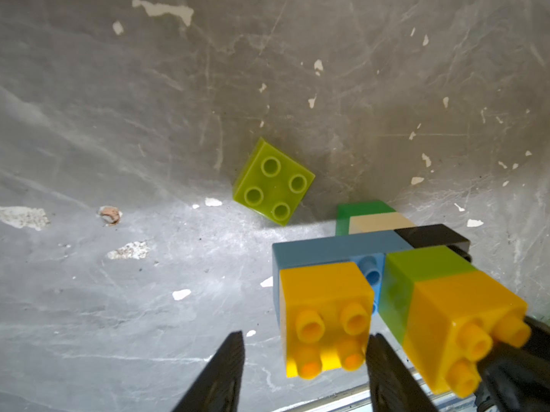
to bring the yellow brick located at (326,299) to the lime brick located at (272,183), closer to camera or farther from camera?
farther
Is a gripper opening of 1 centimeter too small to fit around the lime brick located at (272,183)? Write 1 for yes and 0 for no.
1
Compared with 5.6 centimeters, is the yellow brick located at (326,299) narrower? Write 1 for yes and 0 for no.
1
